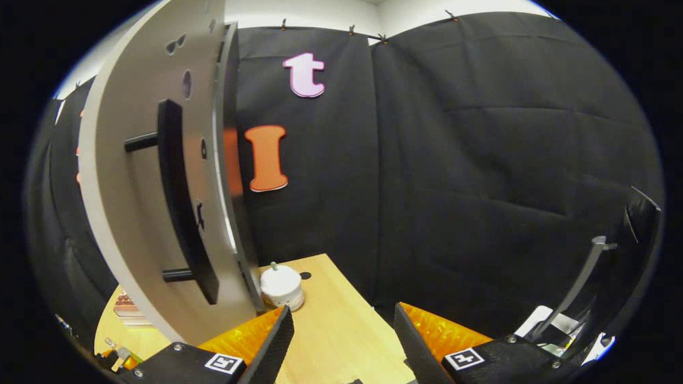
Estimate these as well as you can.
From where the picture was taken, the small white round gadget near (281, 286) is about 57.7 cm away.
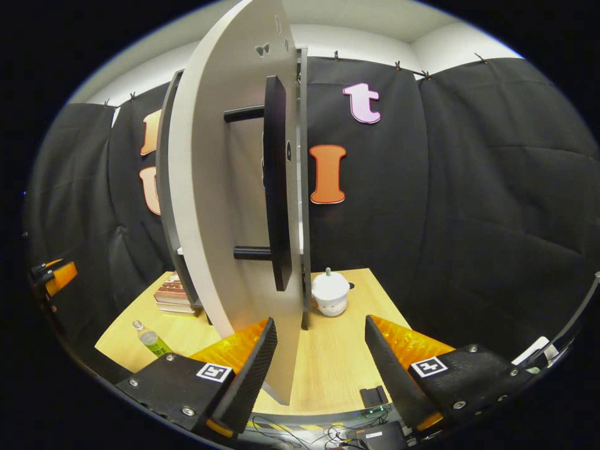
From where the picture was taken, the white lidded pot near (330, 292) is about 61.7 cm away.
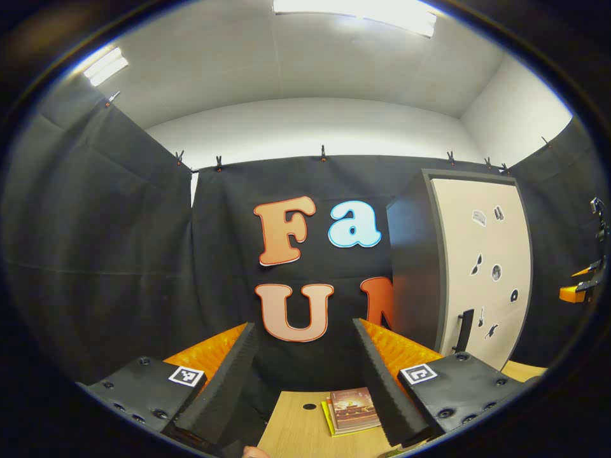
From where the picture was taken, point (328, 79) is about 152.6 cm away.
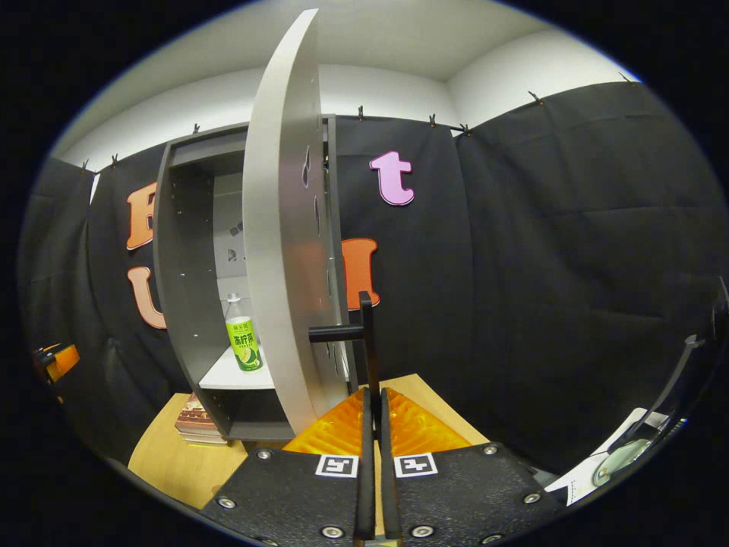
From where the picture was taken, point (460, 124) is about 111.0 cm away.
